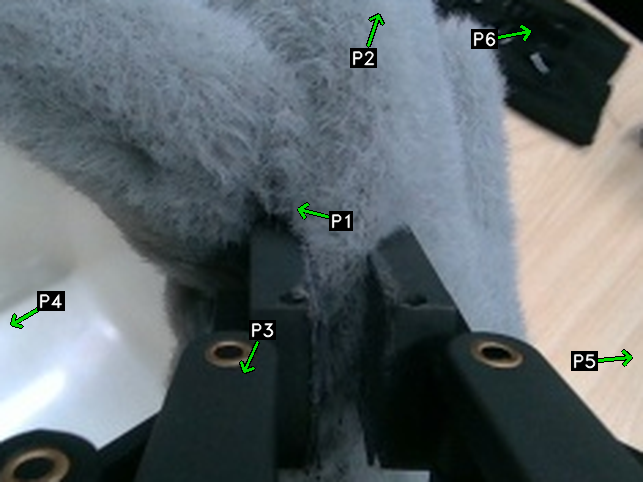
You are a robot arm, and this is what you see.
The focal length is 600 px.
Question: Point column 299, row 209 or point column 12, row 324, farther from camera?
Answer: Point column 12, row 324

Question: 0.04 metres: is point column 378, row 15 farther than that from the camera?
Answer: Yes

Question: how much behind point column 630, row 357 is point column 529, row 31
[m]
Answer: 0.147 metres

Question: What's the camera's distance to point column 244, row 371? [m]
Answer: 0.067 metres

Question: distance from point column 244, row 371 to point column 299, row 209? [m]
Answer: 0.033 metres

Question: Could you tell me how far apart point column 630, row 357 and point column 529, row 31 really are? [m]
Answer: 0.307 metres

